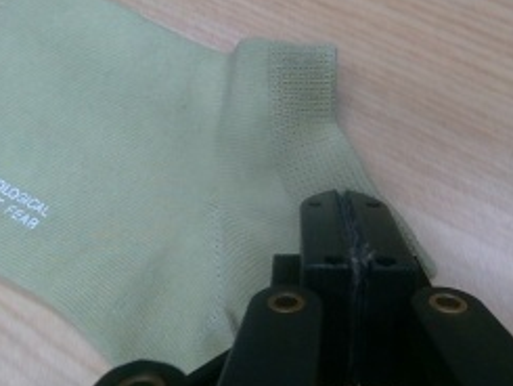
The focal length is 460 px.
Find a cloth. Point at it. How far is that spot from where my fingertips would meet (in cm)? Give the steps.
Where the fingertips would meet: pixel (330, 238), depth ≈ 11.2 cm
Cloth: pixel (105, 154), depth ≈ 12.1 cm
Forward = object depth − fingertip depth = 12.1 − 11.2 = 0.9 cm
Right of the fingertips ≈ -5.9 cm
Down from the fingertips ≈ -2.2 cm
Straight-line distance = √(forward² + right² + down²) = √(0.9² + (-5.9)² + (-2.2)²) = 6.4 cm
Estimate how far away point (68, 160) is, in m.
0.120
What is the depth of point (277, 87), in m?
0.120
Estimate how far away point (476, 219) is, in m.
0.118
